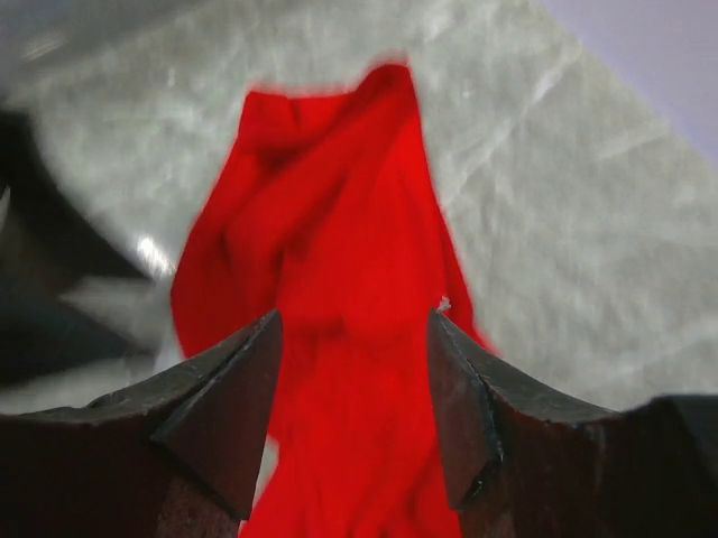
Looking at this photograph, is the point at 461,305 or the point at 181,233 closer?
the point at 461,305

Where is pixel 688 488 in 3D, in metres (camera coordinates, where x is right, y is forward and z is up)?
(0.023, 0.031, -0.016)

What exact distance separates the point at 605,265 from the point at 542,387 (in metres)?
0.28

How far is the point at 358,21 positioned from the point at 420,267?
0.719 ft

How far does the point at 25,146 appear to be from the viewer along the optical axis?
0.22 m

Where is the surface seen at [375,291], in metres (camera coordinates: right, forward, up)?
(0.005, 0.315, -0.018)

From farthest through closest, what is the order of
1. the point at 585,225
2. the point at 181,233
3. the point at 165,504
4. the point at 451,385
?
the point at 181,233 > the point at 585,225 > the point at 451,385 > the point at 165,504

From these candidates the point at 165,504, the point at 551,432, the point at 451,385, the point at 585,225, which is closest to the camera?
the point at 551,432

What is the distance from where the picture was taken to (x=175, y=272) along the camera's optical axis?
0.35 meters

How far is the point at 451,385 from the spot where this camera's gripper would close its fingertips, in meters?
0.06

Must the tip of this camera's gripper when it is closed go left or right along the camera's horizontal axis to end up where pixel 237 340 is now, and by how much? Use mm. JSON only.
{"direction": "left", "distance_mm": 29}

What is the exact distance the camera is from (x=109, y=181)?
370 mm

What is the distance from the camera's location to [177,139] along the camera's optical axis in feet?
1.21

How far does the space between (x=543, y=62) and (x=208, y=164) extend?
0.28 metres

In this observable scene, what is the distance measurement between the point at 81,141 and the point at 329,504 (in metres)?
0.36

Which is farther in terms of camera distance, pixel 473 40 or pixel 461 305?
pixel 473 40

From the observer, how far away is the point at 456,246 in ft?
1.10

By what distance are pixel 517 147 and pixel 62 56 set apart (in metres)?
0.41

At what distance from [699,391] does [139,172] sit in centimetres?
46.0

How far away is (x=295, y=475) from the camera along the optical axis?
11.66 inches

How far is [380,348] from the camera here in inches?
12.09

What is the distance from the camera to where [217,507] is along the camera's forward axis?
3.41 inches

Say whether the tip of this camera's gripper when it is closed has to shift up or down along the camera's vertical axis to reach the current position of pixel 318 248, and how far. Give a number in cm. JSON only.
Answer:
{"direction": "up", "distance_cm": 3.2}

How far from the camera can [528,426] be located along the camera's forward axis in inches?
2.14

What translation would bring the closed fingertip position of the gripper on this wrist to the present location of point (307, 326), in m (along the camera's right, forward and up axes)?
(-0.036, 0.155, -0.023)

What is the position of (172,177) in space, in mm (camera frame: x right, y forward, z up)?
(-163, 365, 74)

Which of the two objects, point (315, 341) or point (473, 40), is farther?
point (473, 40)
